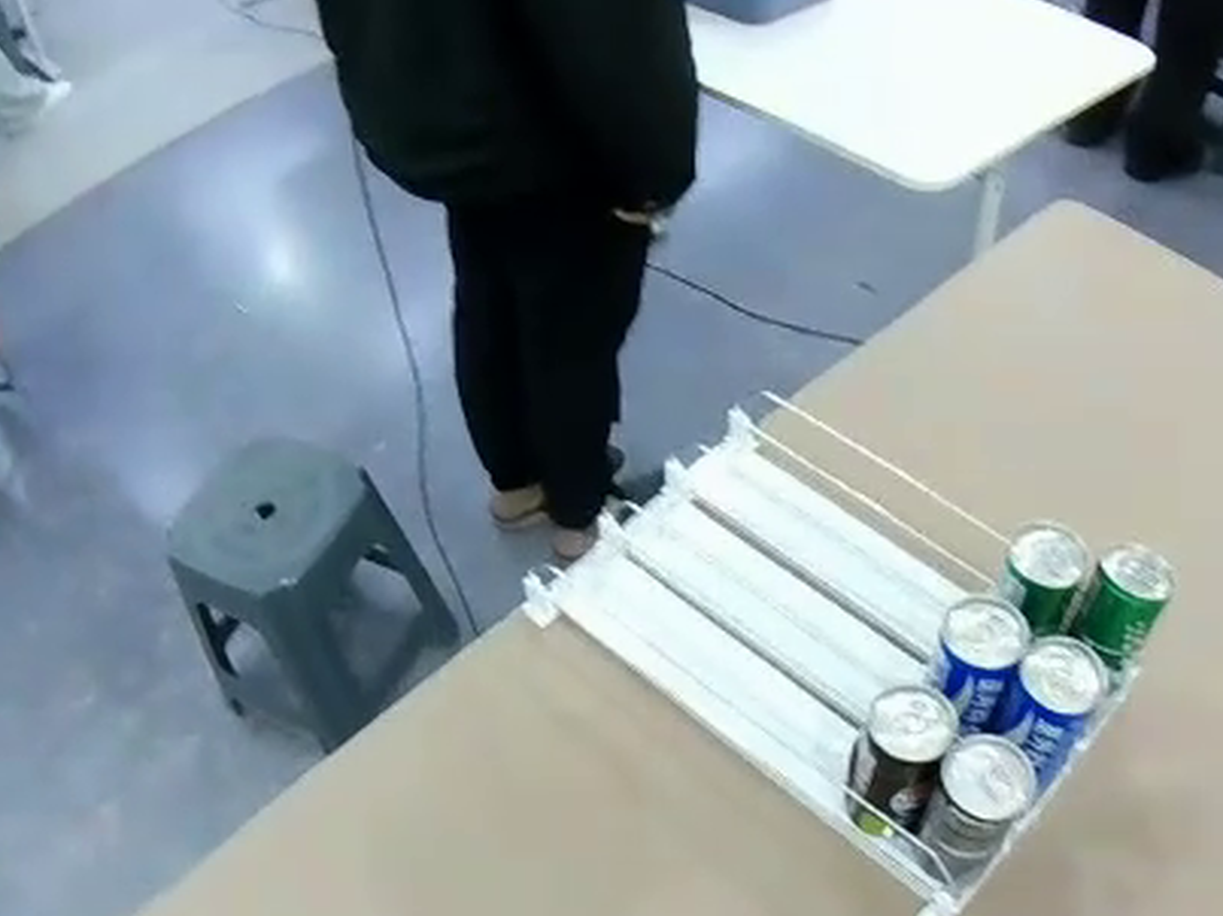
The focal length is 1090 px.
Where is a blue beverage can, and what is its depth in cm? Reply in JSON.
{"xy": [987, 632], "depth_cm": 61.8}
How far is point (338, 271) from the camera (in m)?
2.486
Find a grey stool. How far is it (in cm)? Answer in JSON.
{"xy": [271, 538], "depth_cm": 146.9}
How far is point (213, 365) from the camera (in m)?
2.321
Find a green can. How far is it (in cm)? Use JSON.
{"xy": [1048, 562], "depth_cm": 64.4}
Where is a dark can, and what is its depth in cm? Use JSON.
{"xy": [905, 735], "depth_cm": 60.5}
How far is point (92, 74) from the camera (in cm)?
333.0
